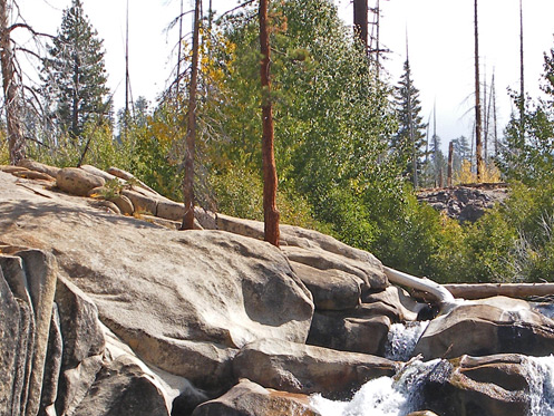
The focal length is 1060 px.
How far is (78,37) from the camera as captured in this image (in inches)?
2453

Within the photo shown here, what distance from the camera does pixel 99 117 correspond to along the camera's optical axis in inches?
1286

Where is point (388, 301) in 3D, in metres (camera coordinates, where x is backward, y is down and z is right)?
(-22.76, 2.02, 2.40)

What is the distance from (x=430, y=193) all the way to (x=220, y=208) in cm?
1759

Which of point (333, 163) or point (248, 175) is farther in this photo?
point (333, 163)

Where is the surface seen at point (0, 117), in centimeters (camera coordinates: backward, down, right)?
(-2281, -184, -569)

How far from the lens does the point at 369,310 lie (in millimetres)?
22056

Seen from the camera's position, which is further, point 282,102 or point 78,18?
point 78,18

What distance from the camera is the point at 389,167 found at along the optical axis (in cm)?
3667

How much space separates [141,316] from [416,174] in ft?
137

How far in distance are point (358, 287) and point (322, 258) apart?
1.38m

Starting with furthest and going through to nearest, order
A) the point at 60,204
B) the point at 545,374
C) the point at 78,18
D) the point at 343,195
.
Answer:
1. the point at 78,18
2. the point at 343,195
3. the point at 60,204
4. the point at 545,374

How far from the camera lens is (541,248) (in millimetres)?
30191

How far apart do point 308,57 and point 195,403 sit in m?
10.9

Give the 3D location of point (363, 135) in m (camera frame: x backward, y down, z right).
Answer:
(-37.73, -2.56, 3.09)

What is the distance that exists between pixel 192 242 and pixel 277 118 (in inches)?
580

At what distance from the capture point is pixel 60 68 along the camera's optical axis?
73.1 ft

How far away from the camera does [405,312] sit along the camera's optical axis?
23.0 metres

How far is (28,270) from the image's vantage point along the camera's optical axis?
16.4 meters

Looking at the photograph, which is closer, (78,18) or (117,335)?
(117,335)

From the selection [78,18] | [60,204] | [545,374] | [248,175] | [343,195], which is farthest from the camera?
[78,18]

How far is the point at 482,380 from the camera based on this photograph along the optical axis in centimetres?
1785

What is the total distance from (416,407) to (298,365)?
2246 millimetres
